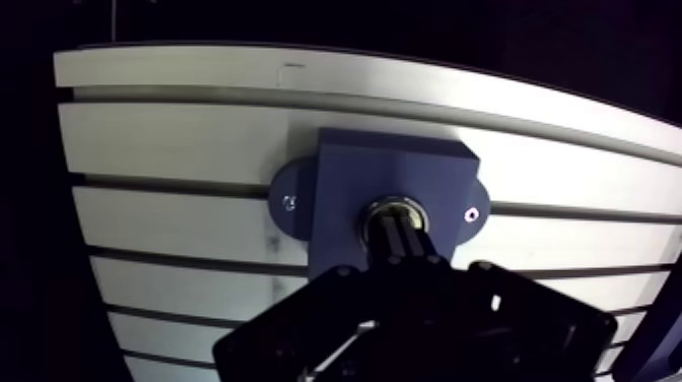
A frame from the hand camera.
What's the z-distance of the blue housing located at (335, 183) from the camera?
0.173 m.

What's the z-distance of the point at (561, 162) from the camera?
0.200 m.

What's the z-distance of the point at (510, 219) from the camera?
0.216 m.

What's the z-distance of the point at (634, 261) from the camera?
0.243 m.

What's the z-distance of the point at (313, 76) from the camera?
0.175 m.

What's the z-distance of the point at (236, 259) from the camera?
0.219 m.

